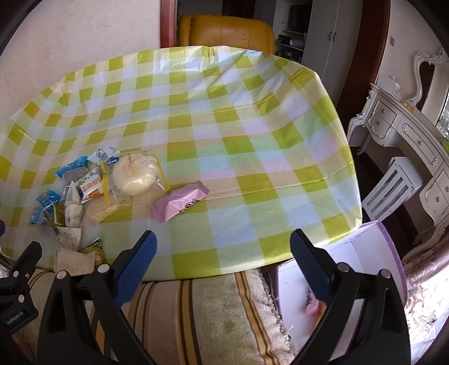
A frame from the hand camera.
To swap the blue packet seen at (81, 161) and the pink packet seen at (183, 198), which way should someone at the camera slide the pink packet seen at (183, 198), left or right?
Left
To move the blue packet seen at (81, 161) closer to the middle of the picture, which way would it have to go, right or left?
Right
